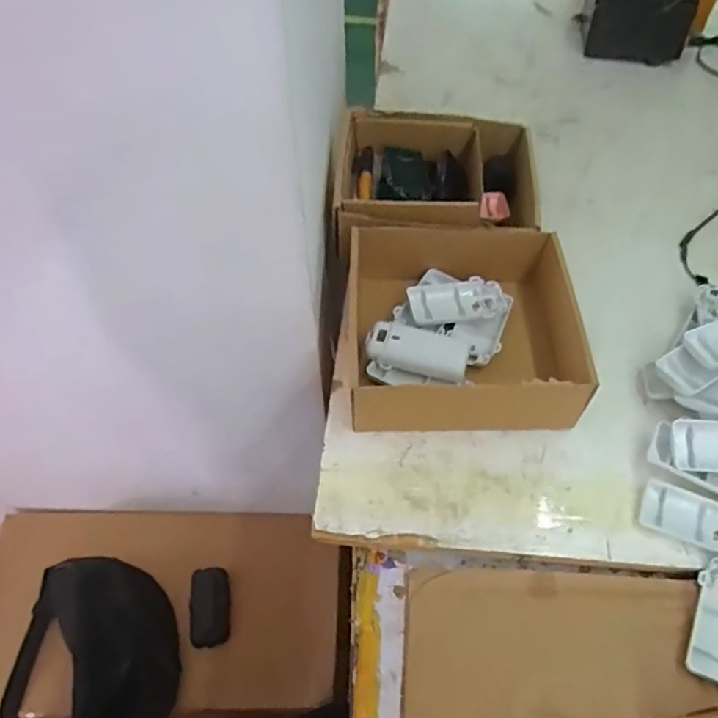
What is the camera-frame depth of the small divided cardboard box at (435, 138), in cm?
65.1
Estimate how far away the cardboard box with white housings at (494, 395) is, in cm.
54.4
